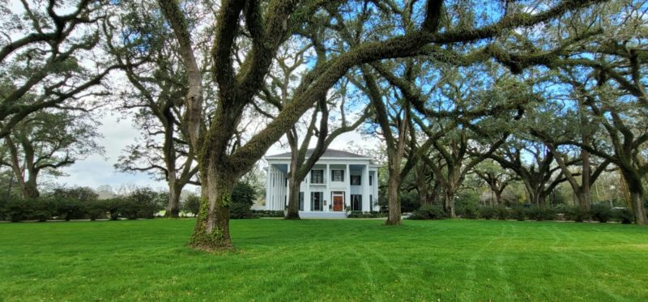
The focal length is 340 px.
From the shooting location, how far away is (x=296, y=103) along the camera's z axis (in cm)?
743

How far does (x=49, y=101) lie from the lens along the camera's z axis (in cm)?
1698

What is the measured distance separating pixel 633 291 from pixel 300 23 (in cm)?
819

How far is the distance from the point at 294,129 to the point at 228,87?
45.0 ft

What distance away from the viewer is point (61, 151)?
27500 millimetres

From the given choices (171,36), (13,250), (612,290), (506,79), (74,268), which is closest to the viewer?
(612,290)

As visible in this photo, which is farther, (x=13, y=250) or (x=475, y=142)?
(x=475, y=142)

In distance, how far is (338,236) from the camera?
9891 mm

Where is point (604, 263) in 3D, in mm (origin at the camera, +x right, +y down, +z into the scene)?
(4760, 1910, 5684)

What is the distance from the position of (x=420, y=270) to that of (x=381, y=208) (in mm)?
30868

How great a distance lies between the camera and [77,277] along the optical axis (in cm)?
448

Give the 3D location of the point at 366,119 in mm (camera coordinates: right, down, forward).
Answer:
(2556, -1899, 20141)

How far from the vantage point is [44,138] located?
2441cm

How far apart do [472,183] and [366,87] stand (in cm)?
3090

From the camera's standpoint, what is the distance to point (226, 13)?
5402 mm

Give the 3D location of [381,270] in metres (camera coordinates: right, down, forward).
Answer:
(0.87, 1.79, 5.05)

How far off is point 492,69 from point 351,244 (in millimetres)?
9133

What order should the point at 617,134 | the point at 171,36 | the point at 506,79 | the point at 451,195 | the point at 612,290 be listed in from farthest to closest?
the point at 451,195, the point at 617,134, the point at 506,79, the point at 171,36, the point at 612,290

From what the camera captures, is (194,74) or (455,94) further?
(455,94)

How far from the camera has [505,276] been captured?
15.5 ft

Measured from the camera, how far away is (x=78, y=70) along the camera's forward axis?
16.3 metres

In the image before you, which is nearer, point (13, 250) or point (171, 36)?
point (13, 250)

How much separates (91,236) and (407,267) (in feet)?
28.0
